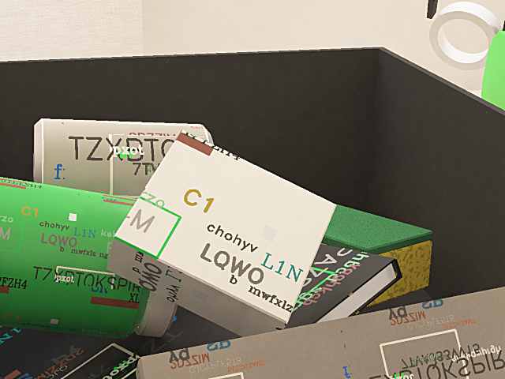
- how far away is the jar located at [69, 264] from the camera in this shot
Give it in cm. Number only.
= 35.7
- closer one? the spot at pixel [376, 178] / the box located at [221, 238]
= box located at [221, 238]
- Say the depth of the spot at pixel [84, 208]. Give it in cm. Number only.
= 37.1
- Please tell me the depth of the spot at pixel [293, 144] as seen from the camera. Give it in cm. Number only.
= 68.0
